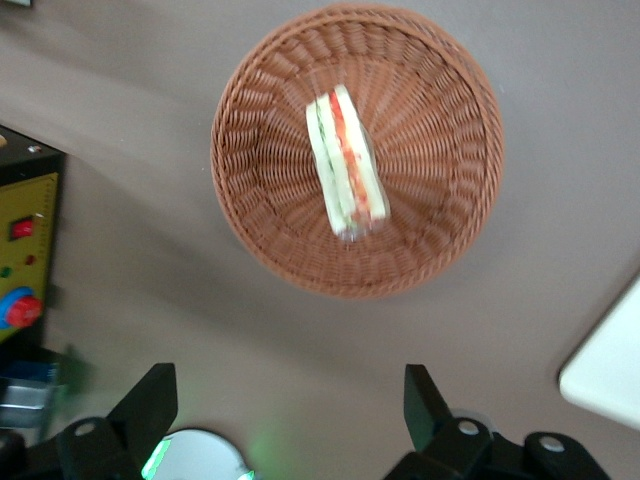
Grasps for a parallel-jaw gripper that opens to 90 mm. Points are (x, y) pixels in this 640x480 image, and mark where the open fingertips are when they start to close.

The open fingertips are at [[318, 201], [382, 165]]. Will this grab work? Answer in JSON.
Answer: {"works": true}

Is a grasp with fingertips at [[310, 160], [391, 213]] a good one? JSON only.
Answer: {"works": false, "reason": "slips"}

